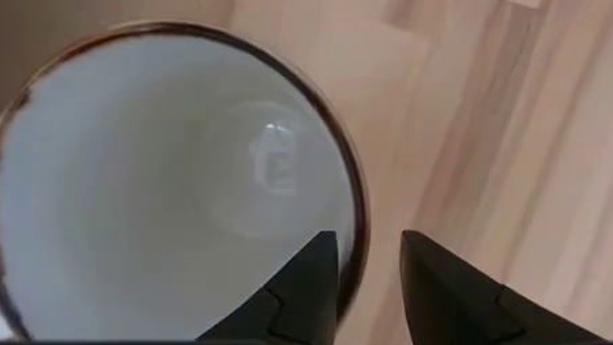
Prompt: Is the distance from the camera to point (546, 7) smaller than the distance from the camera to point (36, 216)? Write 1 for yes and 0 for no.
Response: 0

Prompt: Find out if point (612, 325) is farther than 3 in from the camera
Write 1 for yes and 0 for no.
Response: 1

Prompt: In this image, is point (446, 344) over 1.7 in away from the camera? Write 1 for yes and 0 for no.
Response: 1

Prompt: i need the depth for point (230, 2)
Give it in inches. Tell me briefly.
Response: The distance between the lens and point (230, 2) is 8.6 in.

Prompt: So how far away from us is point (586, 318) in this picture, in inches? Tell me briefly.
Response: The estimated depth of point (586, 318) from the camera is 8.3 in.

Prompt: Point (230, 2) from point (546, 7), distance, in inches? Tell me briefly.
Response: The actual distance between point (230, 2) and point (546, 7) is close to 5.9 in.

Prompt: distance point (586, 318) and point (612, 325)
Give it in inches. Tell me briefly.
Response: The distance from point (586, 318) to point (612, 325) is 0.5 in.

Prompt: Is it more than 20 in from the camera to point (301, 145)? Write 1 for yes and 0 for no.
Response: 0

